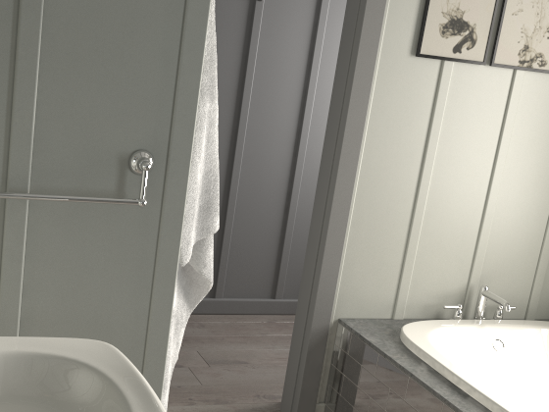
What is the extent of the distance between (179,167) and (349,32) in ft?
4.88

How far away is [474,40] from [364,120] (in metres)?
0.54

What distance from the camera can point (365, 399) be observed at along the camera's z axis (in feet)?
10.8

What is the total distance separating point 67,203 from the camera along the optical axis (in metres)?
1.90

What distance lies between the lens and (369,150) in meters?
3.38

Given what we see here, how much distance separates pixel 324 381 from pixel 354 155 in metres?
0.94

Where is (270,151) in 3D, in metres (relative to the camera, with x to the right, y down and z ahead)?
(-0.03, -0.29, 4.66)

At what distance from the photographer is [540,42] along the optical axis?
3558 millimetres

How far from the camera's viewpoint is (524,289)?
386 centimetres

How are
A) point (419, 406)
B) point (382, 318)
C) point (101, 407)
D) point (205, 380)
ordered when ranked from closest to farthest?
point (101, 407), point (419, 406), point (382, 318), point (205, 380)

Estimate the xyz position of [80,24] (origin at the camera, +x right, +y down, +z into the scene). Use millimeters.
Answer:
(-409, -384, 1827)

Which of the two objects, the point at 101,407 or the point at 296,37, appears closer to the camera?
the point at 101,407

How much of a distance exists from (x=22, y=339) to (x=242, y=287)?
316 cm

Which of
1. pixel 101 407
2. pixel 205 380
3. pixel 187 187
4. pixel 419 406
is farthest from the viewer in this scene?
pixel 205 380

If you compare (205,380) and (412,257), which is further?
(205,380)

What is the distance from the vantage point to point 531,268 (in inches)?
151

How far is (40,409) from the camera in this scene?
155cm

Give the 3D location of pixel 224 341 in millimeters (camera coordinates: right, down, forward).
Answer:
(-250, 687, 4349)

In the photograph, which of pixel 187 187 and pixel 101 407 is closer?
pixel 101 407

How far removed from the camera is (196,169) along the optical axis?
2.07m

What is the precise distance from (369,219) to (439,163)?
0.36 m

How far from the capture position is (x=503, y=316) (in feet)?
12.6

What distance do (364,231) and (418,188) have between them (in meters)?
0.28
